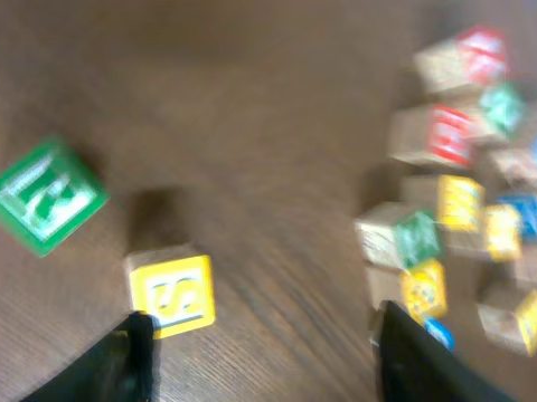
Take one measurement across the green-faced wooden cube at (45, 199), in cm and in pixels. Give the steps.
True size ≈ 3.0 cm
Endpoints: (14, 164), (73, 230)
Size in pixels = √((73 − 14)² + (230 − 164)²) = 89 px
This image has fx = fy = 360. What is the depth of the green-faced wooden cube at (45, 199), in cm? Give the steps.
Depth = focal length × true size ÷ size in pixels = 360 × 3.0 ÷ 89 = 12.1 cm
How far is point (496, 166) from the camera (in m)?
0.285
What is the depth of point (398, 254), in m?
0.205
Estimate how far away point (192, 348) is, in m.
0.185
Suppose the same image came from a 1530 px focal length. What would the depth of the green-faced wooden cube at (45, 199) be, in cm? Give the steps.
Depth = focal length × true size ÷ size in pixels = 1530 × 3.0 ÷ 89 = 51.6 cm
